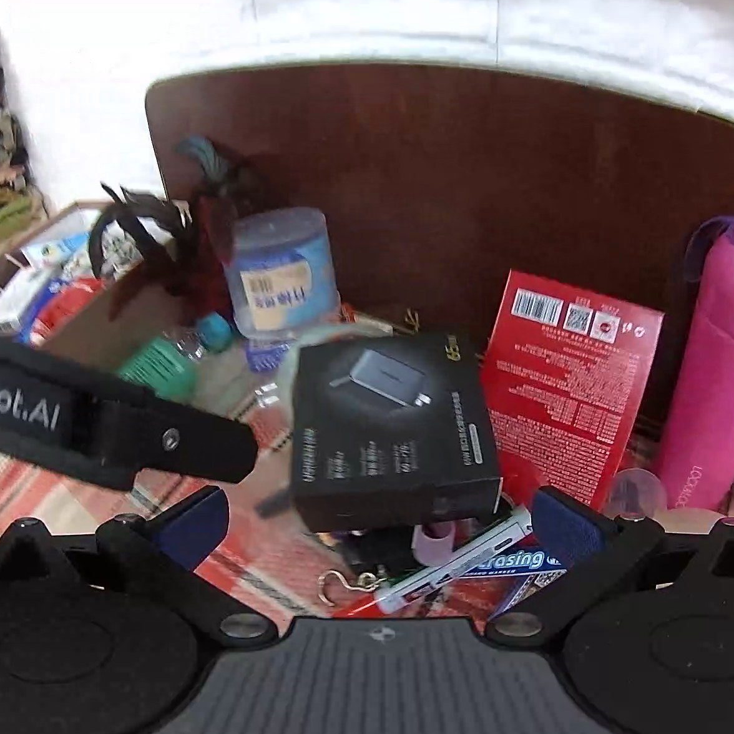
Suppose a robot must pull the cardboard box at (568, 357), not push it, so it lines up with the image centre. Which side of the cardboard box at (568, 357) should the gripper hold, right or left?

left

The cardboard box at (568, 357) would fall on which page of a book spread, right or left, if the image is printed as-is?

right

